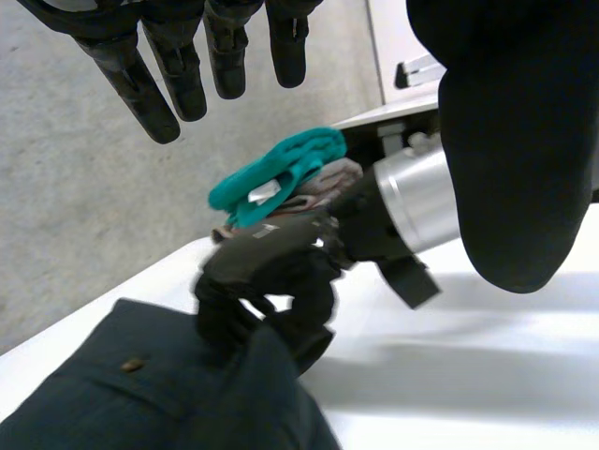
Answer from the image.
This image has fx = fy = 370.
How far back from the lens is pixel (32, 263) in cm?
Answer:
approx. 59.9 cm
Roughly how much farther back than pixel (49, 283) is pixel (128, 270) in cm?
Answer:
approx. 13.5 cm
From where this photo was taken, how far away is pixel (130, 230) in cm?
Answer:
approx. 76.4 cm
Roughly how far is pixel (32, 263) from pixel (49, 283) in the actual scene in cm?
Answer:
approx. 4.3 cm
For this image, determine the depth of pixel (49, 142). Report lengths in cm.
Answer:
approx. 63.0 cm
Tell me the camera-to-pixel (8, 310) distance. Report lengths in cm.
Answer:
approx. 56.6 cm
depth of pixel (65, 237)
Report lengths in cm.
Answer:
approx. 64.7 cm
